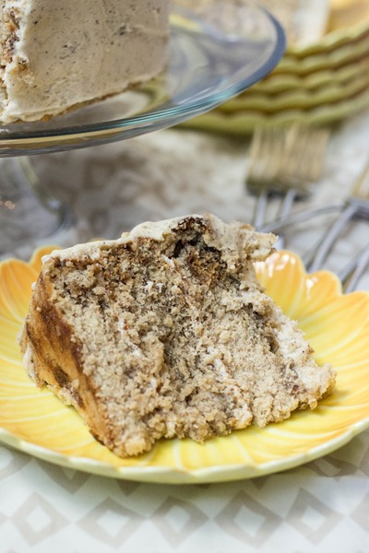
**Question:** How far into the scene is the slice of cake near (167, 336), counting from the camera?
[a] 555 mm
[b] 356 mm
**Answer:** b

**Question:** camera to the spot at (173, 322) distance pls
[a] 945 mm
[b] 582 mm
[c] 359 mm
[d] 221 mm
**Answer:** c

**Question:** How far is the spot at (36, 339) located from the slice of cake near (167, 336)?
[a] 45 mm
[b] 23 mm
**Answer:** a

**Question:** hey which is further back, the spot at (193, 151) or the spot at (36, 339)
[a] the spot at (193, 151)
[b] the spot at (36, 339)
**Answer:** a

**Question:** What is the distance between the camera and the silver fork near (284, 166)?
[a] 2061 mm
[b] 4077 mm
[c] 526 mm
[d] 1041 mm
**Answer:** c

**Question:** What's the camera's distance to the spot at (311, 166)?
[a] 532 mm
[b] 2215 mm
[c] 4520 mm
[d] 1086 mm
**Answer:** a

